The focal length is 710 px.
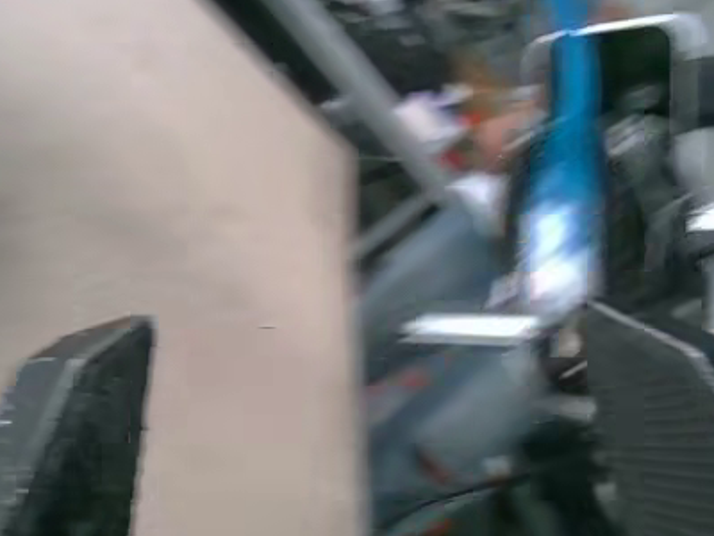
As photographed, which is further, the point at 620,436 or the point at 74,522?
the point at 620,436

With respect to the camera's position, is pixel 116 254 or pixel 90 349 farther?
pixel 116 254

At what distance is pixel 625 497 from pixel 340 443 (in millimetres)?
264

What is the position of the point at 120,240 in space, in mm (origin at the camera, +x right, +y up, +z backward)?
(-101, 12, -297)

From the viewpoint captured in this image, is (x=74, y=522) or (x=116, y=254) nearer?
(x=74, y=522)

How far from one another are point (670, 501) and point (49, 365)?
0.224 feet

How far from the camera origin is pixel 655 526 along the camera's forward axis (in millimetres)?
80

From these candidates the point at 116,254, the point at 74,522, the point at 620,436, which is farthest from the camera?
the point at 116,254

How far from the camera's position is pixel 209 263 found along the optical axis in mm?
346

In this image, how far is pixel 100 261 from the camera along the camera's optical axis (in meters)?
0.278

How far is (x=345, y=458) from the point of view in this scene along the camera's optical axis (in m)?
0.340

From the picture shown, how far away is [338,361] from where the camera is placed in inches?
15.46

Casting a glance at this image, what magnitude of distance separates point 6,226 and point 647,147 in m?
0.211

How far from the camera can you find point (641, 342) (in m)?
0.086

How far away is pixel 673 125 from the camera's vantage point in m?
0.240

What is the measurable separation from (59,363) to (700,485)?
6.7 cm

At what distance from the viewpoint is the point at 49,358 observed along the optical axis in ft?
0.243

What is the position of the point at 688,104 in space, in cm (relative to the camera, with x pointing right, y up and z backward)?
(10.9, 5.4, -24.2)

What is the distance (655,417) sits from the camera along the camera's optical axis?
3.17 inches

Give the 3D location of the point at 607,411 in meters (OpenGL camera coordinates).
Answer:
(0.033, -0.019, -0.095)

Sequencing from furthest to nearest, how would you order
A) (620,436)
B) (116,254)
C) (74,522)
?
1. (116,254)
2. (620,436)
3. (74,522)
